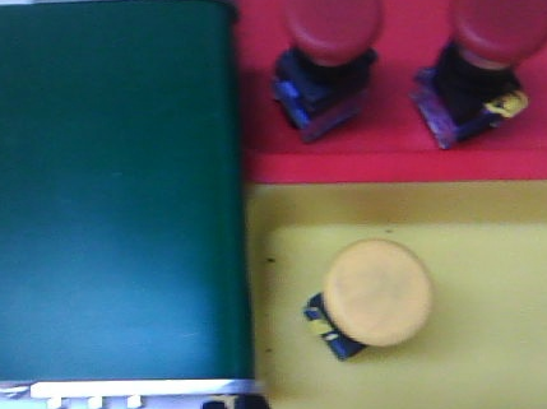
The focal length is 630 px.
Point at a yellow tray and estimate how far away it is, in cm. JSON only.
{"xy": [522, 371], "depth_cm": 28.5}
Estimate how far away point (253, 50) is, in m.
0.319
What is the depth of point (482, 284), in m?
0.292
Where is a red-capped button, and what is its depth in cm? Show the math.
Position in the image: (334, 21)
Opposite edges: (287, 26), (380, 26)
Size in pixels = 380 - 287 = 93 px
True size ≈ 3.5 cm
Depth = focal length * true size / size in pixels = 630 * 3.5 / 93 = 23.7 cm
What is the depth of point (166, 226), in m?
0.231
